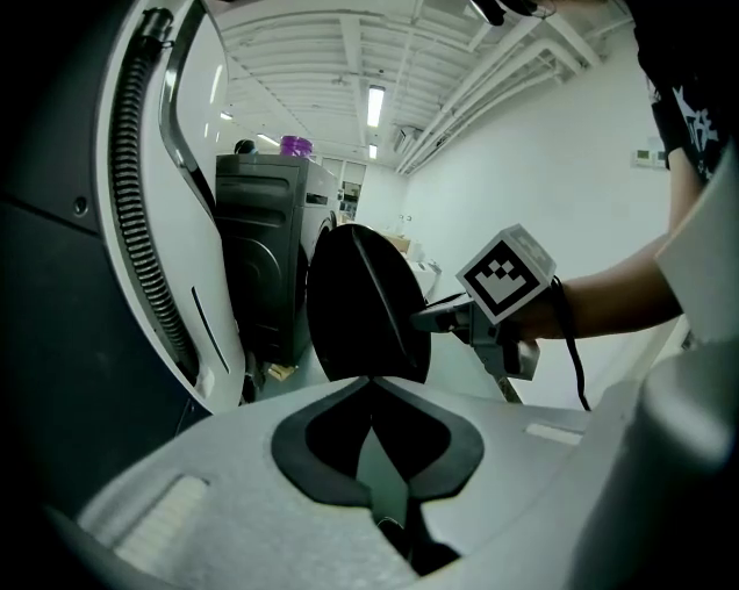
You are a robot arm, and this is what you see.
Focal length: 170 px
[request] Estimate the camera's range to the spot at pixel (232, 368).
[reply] It's 36.3 centimetres away.
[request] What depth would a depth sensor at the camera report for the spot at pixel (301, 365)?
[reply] The spot at pixel (301, 365) sits about 79.6 centimetres away.
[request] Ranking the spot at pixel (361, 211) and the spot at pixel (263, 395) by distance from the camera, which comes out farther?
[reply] The spot at pixel (361, 211) lies farther out.
